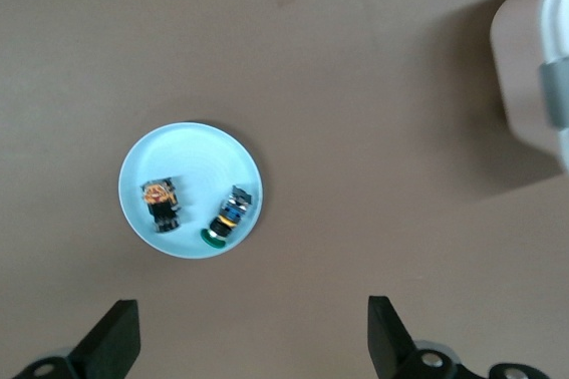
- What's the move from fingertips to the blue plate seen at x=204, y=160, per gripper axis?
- left by 9.0 centimetres, up by 3.0 centimetres, forward by 35.2 centimetres
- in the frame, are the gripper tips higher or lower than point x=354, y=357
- higher
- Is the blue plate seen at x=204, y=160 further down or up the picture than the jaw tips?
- up
